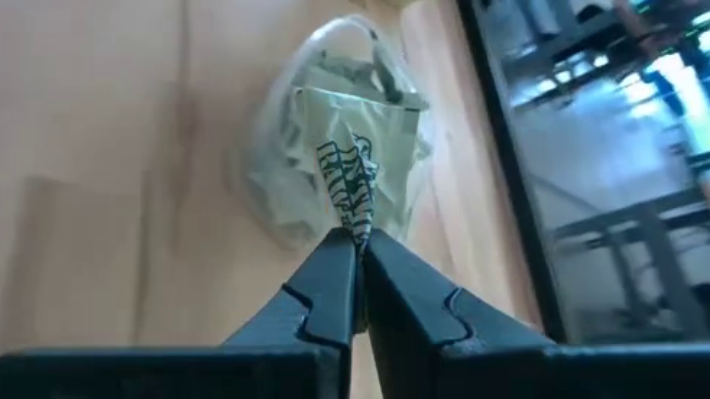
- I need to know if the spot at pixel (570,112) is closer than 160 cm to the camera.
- no
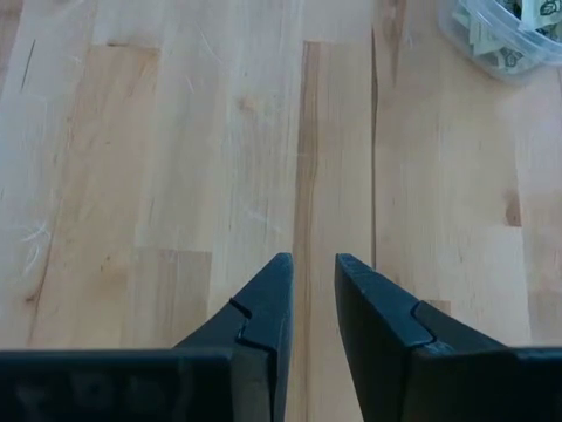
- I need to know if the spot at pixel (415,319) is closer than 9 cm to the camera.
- yes
